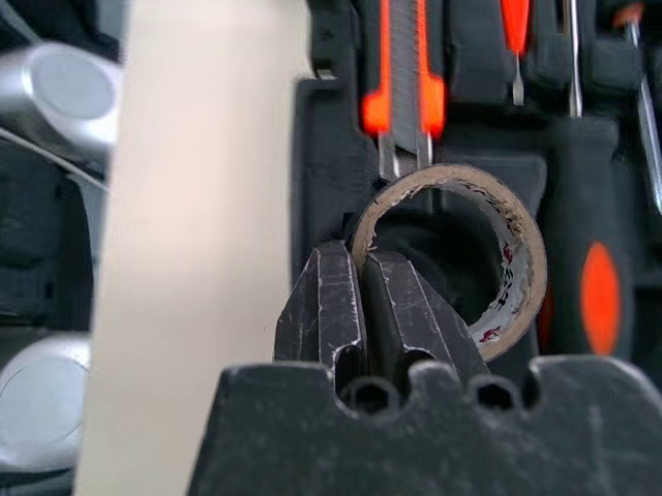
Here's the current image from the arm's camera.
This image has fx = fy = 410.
(1) distance from camera to the small dark tape roll near [487, 248], in m?
Solution: 0.115 m
(2) Point [320, 276] is how far from the camera, in m?
Solution: 0.078 m
(3) Judging from the image, how far is the small dark tape roll near [487, 248] from point [485, 290], in m?
Solution: 0.012 m
